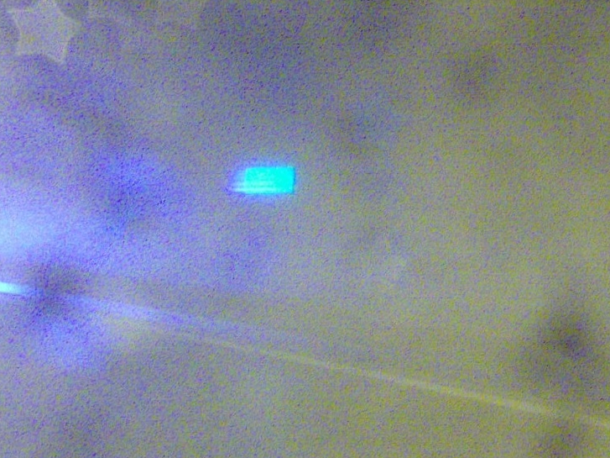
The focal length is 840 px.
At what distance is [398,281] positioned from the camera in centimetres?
823

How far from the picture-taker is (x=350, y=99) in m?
8.86

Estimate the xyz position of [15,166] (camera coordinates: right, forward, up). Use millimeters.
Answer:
(-4907, 15277, 1081)

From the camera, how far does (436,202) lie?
7.96 meters

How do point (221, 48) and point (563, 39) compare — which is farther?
point (221, 48)

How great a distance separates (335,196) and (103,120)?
17.0 feet

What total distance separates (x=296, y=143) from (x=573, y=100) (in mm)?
3595

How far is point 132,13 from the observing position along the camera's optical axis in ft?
38.3

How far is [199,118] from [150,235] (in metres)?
1.80

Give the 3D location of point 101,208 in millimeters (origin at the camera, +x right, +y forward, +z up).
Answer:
(-2917, 12869, 313)

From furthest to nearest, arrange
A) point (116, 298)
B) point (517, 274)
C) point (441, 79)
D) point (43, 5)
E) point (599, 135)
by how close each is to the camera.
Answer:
point (43, 5)
point (116, 298)
point (441, 79)
point (517, 274)
point (599, 135)

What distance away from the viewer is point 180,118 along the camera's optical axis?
11368 mm

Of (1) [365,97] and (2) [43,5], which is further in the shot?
(2) [43,5]

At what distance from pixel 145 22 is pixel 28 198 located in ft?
15.1

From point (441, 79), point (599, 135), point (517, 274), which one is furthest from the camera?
point (441, 79)

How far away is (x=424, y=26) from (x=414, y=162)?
129cm

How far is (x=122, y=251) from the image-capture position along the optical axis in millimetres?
12362

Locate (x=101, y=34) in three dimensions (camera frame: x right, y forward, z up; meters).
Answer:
(-2.91, 12.56, 2.76)

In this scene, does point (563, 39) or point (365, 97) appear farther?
point (365, 97)

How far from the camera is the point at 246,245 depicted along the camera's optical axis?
10152 millimetres

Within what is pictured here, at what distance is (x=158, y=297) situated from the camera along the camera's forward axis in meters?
10.9

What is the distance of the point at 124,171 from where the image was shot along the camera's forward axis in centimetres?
1251

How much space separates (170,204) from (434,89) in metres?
4.70
